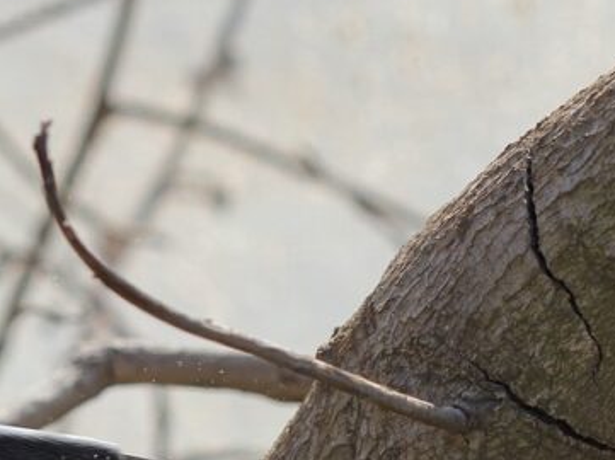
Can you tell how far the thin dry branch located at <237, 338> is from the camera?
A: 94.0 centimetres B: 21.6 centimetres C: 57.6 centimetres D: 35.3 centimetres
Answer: C
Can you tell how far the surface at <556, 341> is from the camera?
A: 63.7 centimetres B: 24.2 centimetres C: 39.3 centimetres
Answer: A
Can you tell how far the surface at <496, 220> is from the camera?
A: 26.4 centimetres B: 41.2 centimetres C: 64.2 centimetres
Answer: C
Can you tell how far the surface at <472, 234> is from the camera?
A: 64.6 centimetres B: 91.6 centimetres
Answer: A
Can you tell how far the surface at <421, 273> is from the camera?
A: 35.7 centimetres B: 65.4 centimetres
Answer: B
